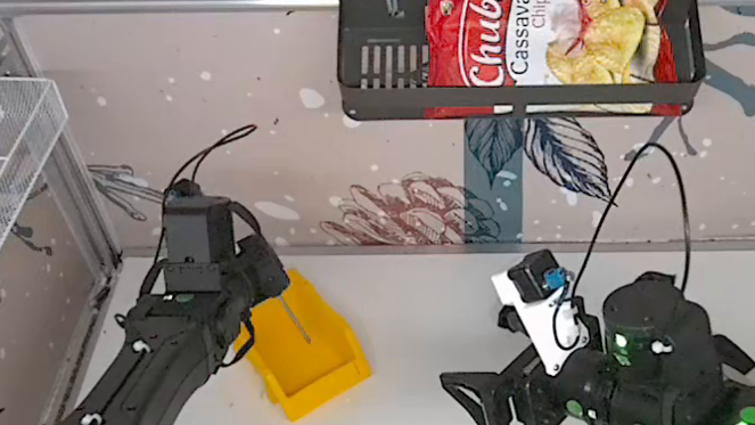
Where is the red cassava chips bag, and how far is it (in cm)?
(541, 17), 88.7 cm
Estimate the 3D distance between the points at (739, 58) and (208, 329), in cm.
75.0
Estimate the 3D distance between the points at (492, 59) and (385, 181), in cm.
33.5
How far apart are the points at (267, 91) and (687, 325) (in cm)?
73.0
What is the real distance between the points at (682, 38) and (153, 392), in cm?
69.7
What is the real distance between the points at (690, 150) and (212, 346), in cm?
76.2
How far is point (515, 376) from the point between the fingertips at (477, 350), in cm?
9.7
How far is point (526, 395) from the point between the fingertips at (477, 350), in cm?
11.1
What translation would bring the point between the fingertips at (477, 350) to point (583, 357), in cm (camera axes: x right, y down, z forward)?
8.2, 0.2, -8.5
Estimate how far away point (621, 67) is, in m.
0.893
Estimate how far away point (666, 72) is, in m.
0.917
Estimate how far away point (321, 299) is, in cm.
109.0
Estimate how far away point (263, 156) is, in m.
1.154
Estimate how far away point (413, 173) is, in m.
1.189
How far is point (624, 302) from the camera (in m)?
0.579
